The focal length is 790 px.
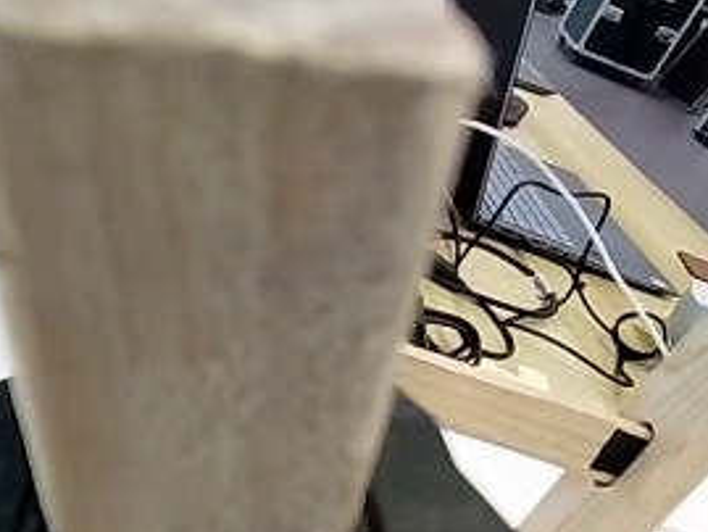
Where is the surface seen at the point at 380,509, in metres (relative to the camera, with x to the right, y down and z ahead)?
(0.002, 0.019, 0.063)

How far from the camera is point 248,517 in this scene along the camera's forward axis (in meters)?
0.06

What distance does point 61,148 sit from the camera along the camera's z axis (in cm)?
4.6

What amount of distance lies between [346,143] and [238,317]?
13 mm

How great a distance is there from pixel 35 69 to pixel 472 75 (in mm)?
25

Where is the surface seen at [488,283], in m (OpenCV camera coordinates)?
(0.122, 0.018, 0.794)

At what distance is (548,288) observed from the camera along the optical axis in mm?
835

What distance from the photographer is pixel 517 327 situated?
28.77 inches

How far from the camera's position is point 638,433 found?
11.96 inches

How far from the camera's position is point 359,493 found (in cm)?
6.1

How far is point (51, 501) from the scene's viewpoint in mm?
56

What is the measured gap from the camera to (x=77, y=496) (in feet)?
0.18

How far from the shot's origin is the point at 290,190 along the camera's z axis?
1.97 inches

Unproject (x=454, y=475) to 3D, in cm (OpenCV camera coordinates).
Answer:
(0.8, 1.8, 6.8)
